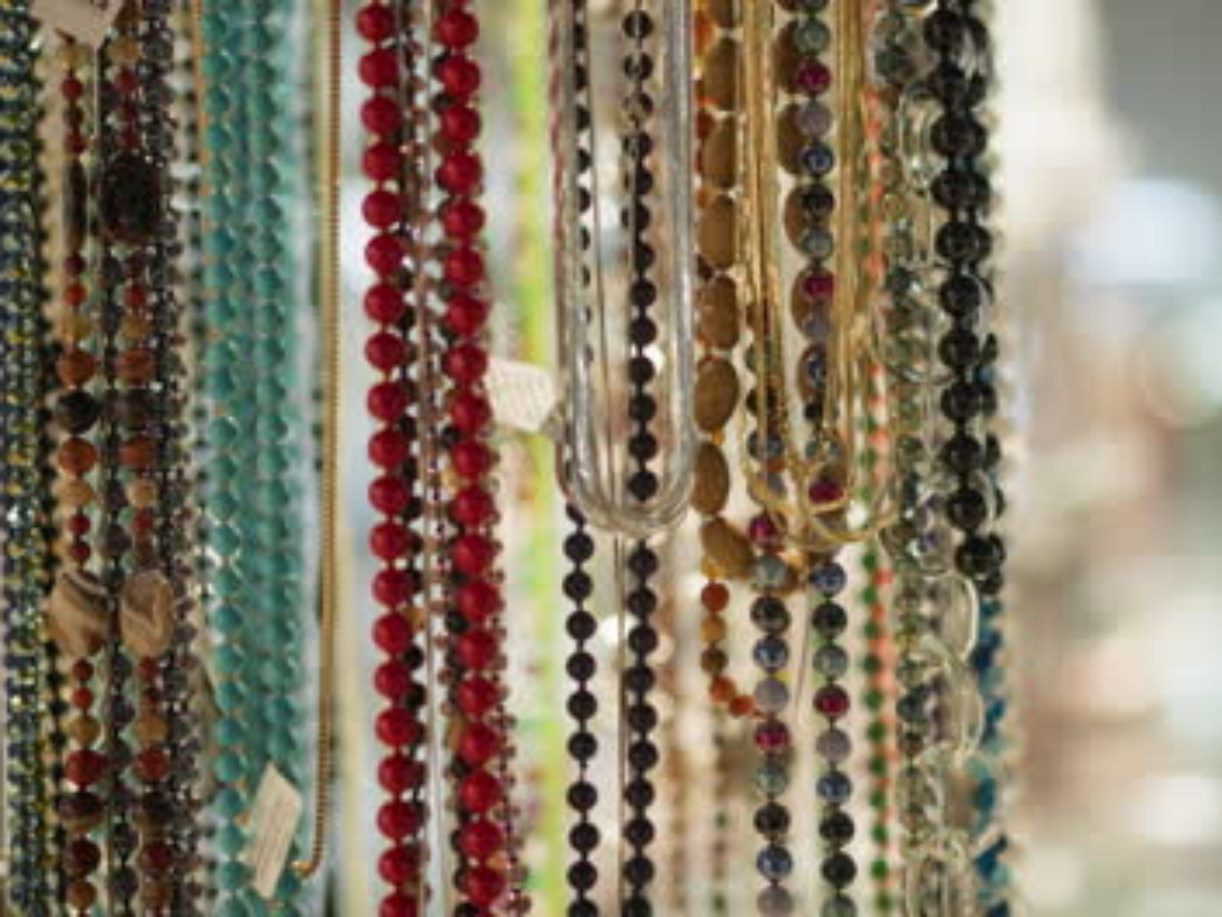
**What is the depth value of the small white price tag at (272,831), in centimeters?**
The depth is 55.3cm.

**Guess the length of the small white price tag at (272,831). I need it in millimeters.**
I make the small white price tag at (272,831) about 26mm.

